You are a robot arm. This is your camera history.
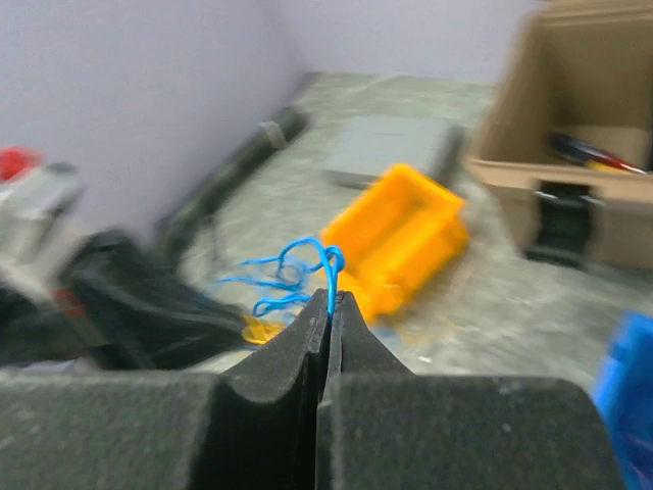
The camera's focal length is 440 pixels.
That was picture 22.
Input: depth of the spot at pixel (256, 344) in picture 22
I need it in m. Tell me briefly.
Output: It's roughly 0.321 meters from the lens.
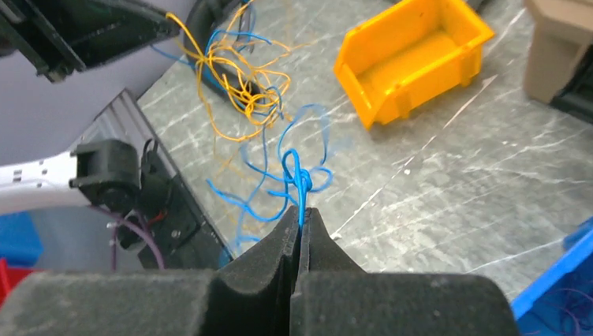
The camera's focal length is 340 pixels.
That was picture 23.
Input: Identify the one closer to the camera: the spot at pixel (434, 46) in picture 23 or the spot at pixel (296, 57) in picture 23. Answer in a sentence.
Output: It looks like the spot at pixel (434, 46) in picture 23 is nearer.
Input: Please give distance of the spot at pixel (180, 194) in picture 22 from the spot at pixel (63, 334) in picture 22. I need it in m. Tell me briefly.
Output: The distance is about 0.592 meters.
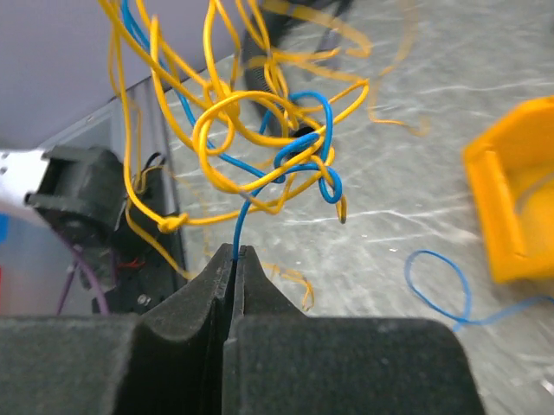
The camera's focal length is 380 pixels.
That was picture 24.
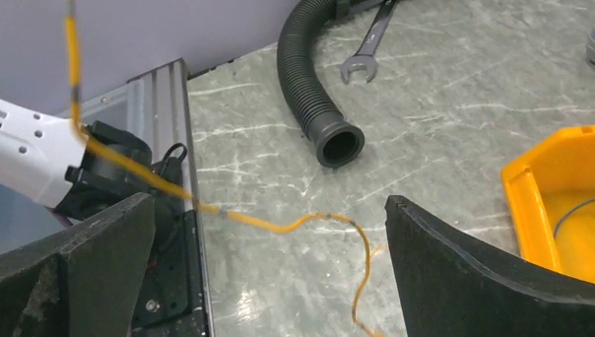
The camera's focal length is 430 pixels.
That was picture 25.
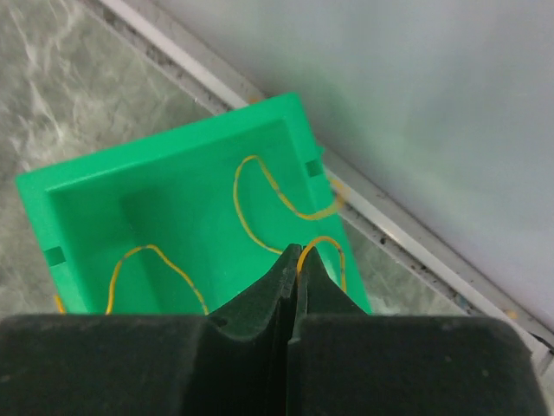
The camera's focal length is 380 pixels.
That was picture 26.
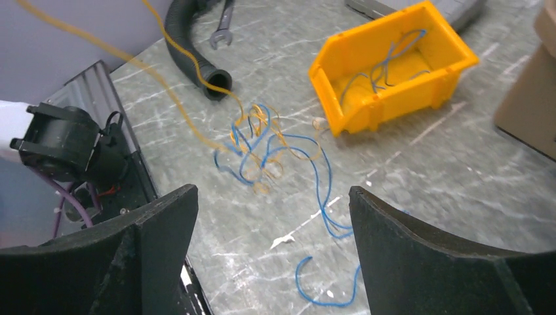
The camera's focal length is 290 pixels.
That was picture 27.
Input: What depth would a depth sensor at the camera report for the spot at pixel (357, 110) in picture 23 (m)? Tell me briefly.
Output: 0.467 meters from the camera.
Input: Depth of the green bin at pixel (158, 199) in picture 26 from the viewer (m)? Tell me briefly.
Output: I'd say 0.236 meters.
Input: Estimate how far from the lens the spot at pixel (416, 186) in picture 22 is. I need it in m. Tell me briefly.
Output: About 0.577 meters from the camera.
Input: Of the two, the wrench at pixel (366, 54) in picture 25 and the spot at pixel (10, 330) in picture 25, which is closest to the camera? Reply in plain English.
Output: The spot at pixel (10, 330) in picture 25, by the look of it.
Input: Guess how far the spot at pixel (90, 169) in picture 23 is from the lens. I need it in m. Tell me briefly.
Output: I'd say 0.464 meters.
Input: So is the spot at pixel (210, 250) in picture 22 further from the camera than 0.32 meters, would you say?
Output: Yes
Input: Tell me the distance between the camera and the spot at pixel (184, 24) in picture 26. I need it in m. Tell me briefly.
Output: 0.254 meters or so.
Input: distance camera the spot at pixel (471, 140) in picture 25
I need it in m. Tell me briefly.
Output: 0.436 meters or so.
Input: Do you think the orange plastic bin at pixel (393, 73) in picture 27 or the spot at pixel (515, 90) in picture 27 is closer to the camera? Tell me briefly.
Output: the spot at pixel (515, 90) in picture 27
